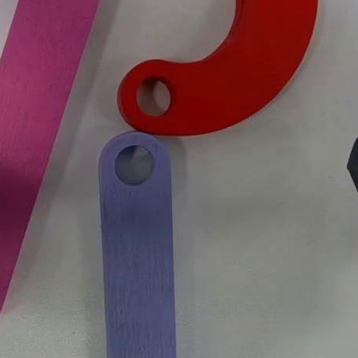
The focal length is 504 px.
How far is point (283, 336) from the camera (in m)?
0.142
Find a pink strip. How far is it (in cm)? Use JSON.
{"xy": [34, 92], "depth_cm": 12.0}
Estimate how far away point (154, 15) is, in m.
0.128
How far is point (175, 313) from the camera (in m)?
0.131
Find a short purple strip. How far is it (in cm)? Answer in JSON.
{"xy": [139, 286], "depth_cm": 12.9}
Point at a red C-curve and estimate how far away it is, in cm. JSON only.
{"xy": [251, 31], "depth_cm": 12.5}
